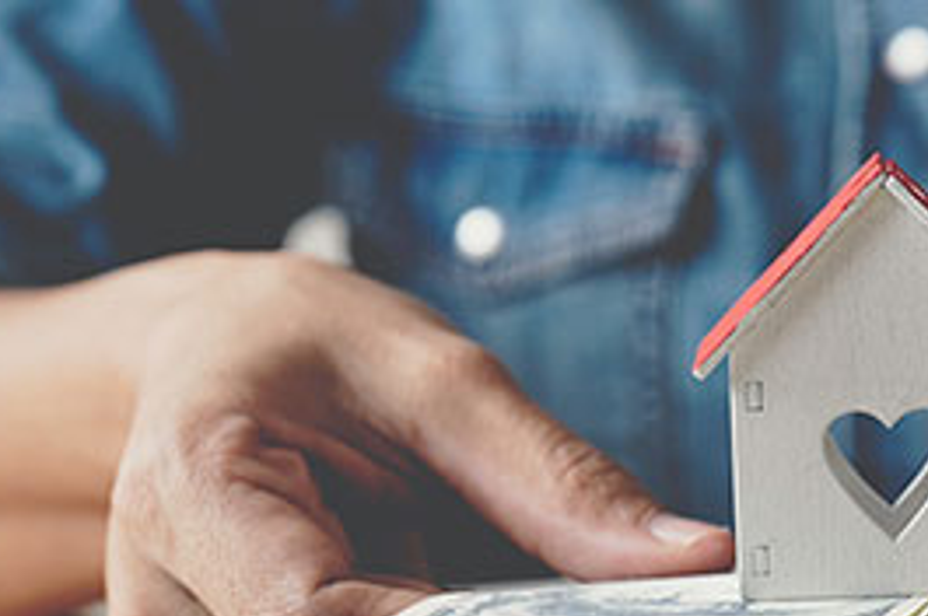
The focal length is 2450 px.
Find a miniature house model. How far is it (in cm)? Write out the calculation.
Location: (887, 369)
Endpoints: (873, 159), (898, 593)
Apparent size = sqrt((898 - 873)**2 + (593 - 159)**2) = 435 px
Physical size ~ 8.5 cm
Distance = focal length * physical size / apparent size = 2450 * 8.5 / 435 = 47.9 cm
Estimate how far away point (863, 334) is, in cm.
47.6
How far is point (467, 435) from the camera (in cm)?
53.2
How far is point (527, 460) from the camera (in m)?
0.522
